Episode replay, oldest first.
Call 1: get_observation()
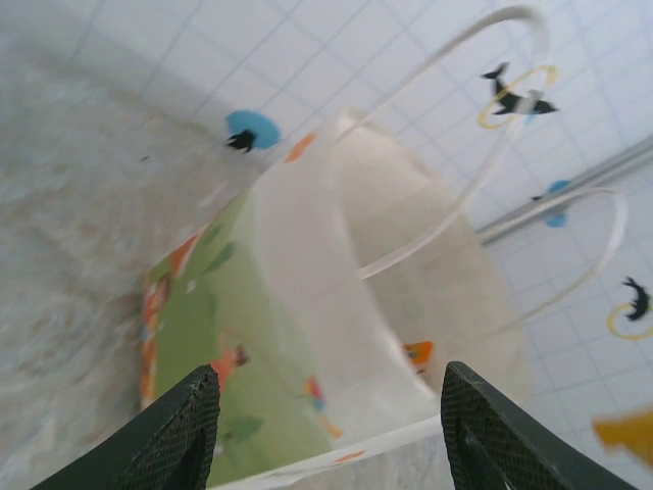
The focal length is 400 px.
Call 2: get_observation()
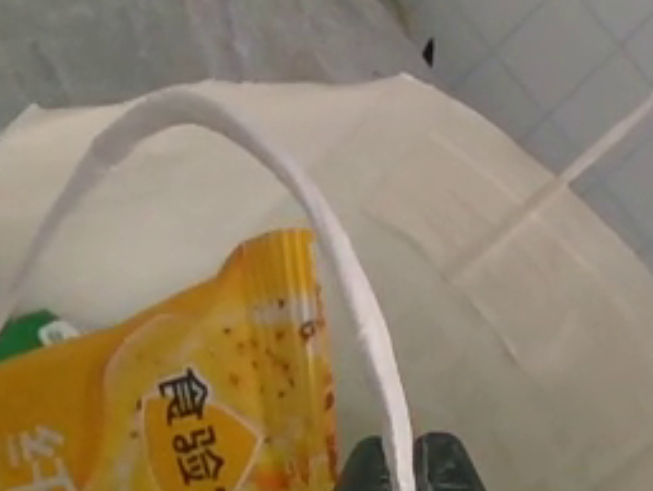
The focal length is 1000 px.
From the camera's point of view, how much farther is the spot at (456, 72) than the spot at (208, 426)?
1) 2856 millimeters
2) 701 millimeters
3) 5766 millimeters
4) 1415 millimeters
2) 701 millimeters
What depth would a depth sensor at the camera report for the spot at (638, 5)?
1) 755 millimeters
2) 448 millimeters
1) 755 millimeters
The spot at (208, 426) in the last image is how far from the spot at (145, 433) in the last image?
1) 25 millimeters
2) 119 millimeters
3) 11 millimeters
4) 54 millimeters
3) 11 millimeters
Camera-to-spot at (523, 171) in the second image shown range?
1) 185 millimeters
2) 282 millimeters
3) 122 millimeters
2) 282 millimeters
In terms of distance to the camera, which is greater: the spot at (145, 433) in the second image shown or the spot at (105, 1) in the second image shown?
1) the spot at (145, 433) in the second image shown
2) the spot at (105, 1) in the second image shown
2) the spot at (105, 1) in the second image shown
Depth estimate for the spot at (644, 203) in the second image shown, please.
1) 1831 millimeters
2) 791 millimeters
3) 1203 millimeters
2) 791 millimeters
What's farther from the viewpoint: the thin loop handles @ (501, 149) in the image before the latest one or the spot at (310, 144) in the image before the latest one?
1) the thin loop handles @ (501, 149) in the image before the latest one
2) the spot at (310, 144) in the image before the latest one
1) the thin loop handles @ (501, 149) in the image before the latest one
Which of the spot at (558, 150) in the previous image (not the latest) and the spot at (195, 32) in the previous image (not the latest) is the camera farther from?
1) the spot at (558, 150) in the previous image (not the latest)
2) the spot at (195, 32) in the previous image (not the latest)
1) the spot at (558, 150) in the previous image (not the latest)
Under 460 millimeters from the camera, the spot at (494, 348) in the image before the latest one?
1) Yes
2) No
1) Yes
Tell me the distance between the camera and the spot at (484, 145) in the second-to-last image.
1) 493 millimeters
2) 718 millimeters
2) 718 millimeters
